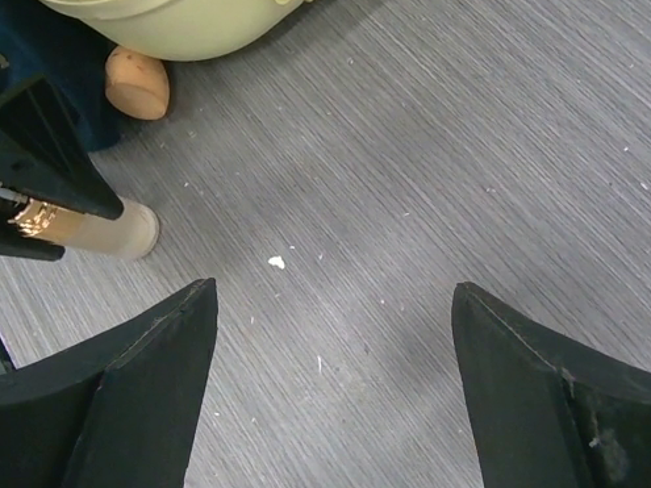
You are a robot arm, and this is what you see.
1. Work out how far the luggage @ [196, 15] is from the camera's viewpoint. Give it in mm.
255 mm.
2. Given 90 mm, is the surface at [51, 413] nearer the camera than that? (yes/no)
Yes.
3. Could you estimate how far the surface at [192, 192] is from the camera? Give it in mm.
336 mm.
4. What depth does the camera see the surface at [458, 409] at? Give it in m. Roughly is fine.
0.27 m.
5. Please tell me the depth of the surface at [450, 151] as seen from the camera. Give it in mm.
291 mm.
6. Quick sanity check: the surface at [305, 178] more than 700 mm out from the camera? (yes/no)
No.
